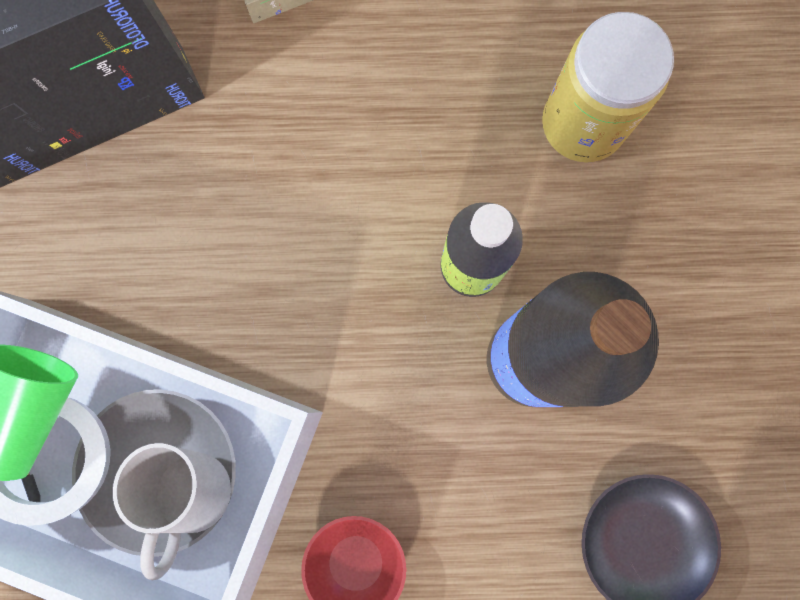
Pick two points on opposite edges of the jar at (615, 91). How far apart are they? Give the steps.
True size ≈ 7.8 cm
Opposite edges: (564, 66), (650, 109)
Size in the image = √((650 − 564)² + (109 − 66)²) = 96 px
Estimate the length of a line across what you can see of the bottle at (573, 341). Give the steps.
True size ≈ 8.5 cm
Opposite edges: (573, 274), (573, 406)
Size in the image = 406 − 274 = 132 px
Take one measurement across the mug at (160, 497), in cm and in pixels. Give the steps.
True size ≈ 8.2 cm
Opposite edges: (124, 462), (195, 532)
Size in the image = √((195 − 124)² + (532 − 462)²) = 100 px
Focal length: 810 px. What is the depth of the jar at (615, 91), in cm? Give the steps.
Depth = focal length × true size ÷ size in the image = 810 × 7.8 ÷ 96 = 65.8 cm
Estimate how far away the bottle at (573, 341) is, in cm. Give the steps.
Depth = focal length × true size ÷ size in the image = 810 × 8.5 ÷ 132 = 52.2 cm
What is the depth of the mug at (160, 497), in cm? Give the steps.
Depth = focal length × true size ÷ size in the image = 810 × 8.2 ÷ 100 = 66.4 cm
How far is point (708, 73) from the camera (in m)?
0.790
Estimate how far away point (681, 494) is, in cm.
72.2
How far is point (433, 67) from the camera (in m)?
0.792
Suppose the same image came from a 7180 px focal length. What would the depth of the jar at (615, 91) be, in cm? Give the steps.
Depth = focal length × true size ÷ size in the image = 7180 × 7.8 ÷ 96 = 583.4 cm
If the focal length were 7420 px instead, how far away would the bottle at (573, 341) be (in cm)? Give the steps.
Depth = focal length × true size ÷ size in the image = 7420 × 8.5 ÷ 132 = 477.8 cm
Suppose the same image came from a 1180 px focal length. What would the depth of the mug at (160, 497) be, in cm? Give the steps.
Depth = focal length × true size ÷ size in the image = 1180 × 8.2 ÷ 100 = 96.8 cm
